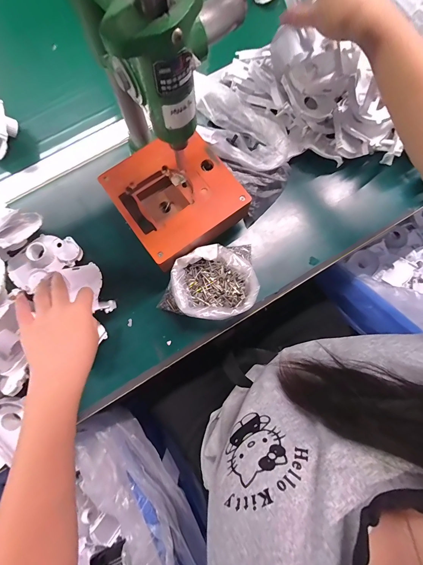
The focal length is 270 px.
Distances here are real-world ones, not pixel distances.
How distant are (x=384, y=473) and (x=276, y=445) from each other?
0.086m

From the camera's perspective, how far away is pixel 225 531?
0.704 feet

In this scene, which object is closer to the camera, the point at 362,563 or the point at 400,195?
the point at 362,563

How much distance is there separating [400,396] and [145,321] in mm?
313

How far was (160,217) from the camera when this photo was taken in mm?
391

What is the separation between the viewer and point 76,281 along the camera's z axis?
0.390 metres

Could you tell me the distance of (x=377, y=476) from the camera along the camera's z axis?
0.208m

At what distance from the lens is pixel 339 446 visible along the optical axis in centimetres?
23.1

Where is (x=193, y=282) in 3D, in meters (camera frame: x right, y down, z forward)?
(-0.025, 0.000, 0.383)

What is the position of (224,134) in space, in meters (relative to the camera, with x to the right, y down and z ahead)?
(0.020, -0.217, 0.401)

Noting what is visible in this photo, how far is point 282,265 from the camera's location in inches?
16.37

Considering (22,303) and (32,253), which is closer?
(22,303)

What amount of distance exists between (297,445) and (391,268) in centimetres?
57.4

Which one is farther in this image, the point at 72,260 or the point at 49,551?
the point at 72,260

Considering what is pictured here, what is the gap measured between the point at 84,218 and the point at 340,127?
0.411 metres

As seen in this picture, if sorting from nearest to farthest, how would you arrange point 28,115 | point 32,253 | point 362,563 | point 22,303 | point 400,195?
point 362,563 → point 22,303 → point 32,253 → point 400,195 → point 28,115

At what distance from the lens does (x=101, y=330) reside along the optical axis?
0.390 metres

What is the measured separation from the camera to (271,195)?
0.415 m

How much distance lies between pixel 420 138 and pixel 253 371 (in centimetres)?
38.2

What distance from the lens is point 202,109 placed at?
449 millimetres

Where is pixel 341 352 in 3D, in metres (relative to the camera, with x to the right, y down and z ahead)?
(0.144, 0.077, 0.302)

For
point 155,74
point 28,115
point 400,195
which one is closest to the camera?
point 155,74

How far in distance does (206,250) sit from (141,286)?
119 millimetres
